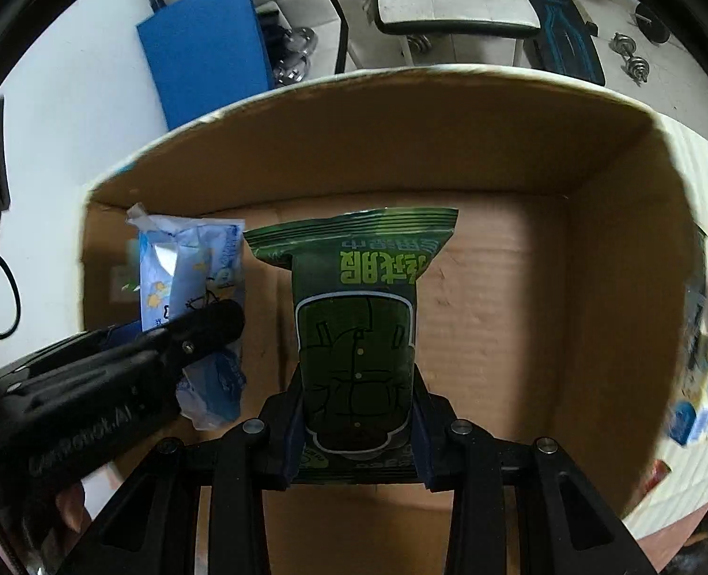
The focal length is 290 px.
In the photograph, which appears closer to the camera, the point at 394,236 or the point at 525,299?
the point at 394,236

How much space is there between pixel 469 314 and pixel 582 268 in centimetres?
7.5

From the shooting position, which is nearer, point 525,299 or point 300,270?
point 300,270

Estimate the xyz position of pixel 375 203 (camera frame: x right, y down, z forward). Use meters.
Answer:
(0.013, -0.051, 0.171)

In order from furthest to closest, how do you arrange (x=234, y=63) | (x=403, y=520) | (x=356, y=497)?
(x=234, y=63), (x=356, y=497), (x=403, y=520)

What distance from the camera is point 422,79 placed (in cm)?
7.5

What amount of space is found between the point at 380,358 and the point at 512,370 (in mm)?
115

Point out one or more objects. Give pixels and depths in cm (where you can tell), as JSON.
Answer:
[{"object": "dark green snack packet", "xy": [356, 335], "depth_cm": 8.7}, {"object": "blue pack", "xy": [193, 283]}, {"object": "box", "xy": [618, 269]}]

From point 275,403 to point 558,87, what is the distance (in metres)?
0.146

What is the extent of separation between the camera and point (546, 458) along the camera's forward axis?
0.177 ft

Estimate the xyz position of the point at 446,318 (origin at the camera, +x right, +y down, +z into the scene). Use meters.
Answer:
(0.055, 0.018, 0.166)

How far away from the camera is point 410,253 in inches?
3.45

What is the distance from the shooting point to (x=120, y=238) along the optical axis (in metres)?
0.173

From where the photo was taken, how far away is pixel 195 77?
452 mm

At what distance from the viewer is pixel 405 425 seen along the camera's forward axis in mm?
87

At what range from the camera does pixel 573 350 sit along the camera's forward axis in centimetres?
13.3

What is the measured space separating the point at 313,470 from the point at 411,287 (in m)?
0.073

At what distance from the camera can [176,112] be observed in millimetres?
505
